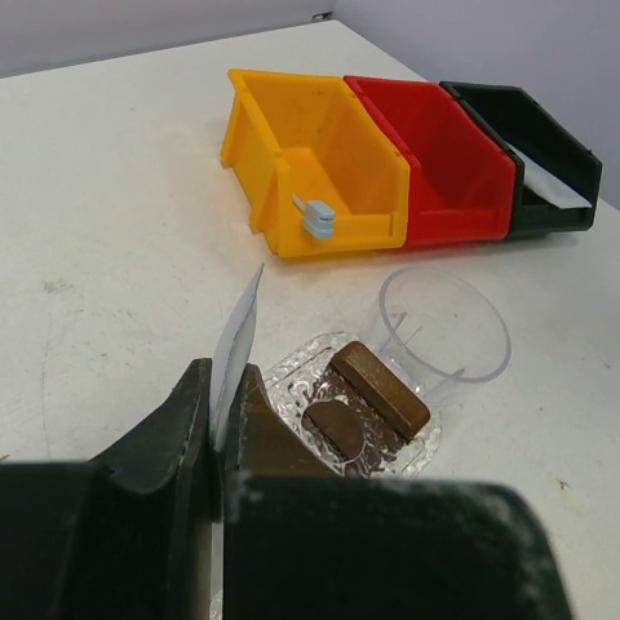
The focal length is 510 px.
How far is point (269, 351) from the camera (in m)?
0.371
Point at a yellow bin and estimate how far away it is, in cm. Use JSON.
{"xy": [301, 136], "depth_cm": 52.5}
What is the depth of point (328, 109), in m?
0.502
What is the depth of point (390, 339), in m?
0.284
